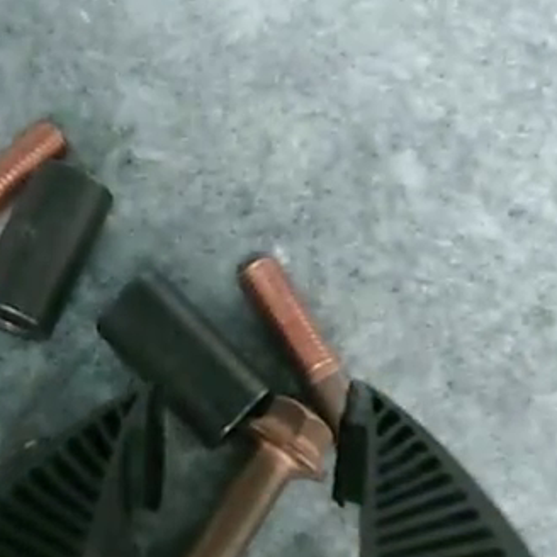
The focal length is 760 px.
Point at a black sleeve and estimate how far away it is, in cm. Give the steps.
Position in the image: (180, 360)
Endpoints: (120, 293), (240, 421)
Apparent size = √((240 - 120)² + (421 - 293)²) = 175 px
True size ≈ 3.3 cm
Distance from the camera = focal length · true size / apparent size = 760 · 3.3 / 175 = 14.3 cm
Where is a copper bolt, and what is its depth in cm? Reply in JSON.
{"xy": [230, 527], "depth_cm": 13.8}
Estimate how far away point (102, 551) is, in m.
0.10
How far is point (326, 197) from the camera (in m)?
0.17
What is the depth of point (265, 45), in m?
0.19
